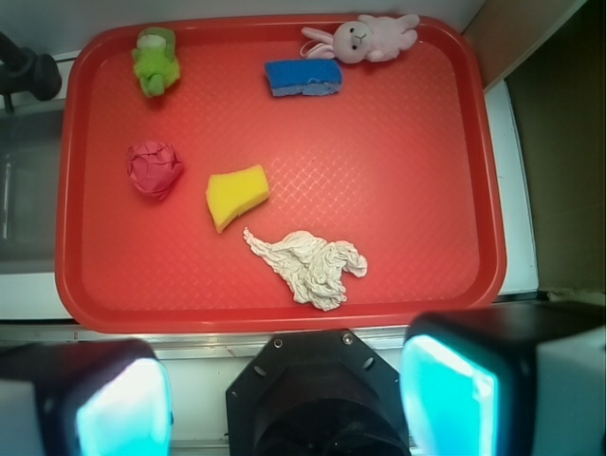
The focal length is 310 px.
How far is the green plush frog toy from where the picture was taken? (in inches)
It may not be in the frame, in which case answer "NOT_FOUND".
10.9

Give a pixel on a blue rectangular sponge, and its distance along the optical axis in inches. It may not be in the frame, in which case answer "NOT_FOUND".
(301, 78), 11.4 in

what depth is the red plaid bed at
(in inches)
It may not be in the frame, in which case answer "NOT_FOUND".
NOT_FOUND

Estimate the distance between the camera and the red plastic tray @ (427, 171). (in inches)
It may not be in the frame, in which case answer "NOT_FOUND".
11.7

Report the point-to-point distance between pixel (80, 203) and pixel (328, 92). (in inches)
10.3

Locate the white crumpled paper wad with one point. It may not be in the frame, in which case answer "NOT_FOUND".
(309, 265)

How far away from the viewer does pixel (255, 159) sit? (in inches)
11.7

